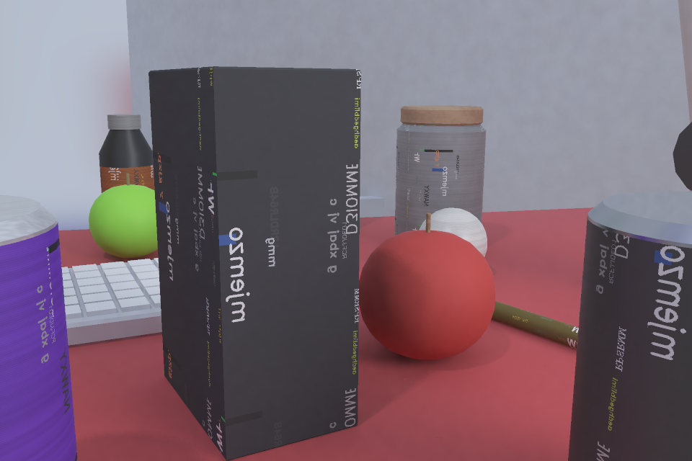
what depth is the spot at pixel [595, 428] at about 20cm
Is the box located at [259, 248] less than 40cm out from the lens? yes
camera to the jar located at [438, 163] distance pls about 57cm
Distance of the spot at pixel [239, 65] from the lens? about 421cm
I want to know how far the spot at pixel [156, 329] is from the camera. about 40cm
